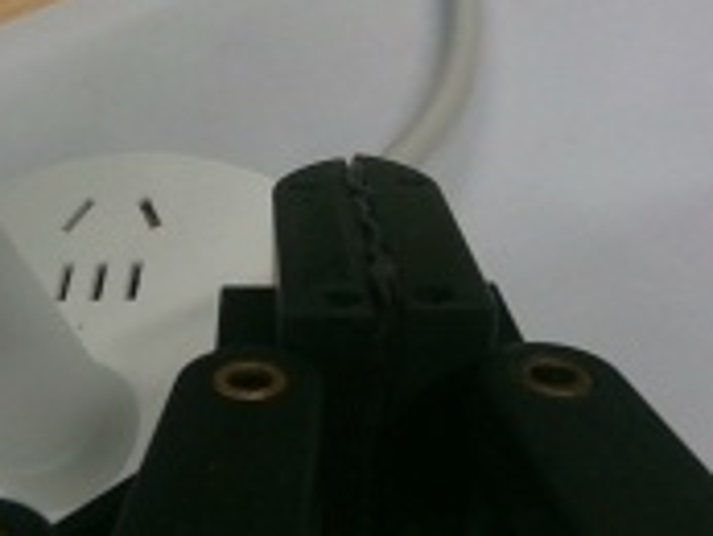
1. Which has the larger distance to the camera, point 447,517 or point 356,84?
Point 356,84
2. Pick the farther one: point 14,265 or point 183,237.
Point 183,237
3. Please report the distance between the lens and point 710,68.
8.0 inches
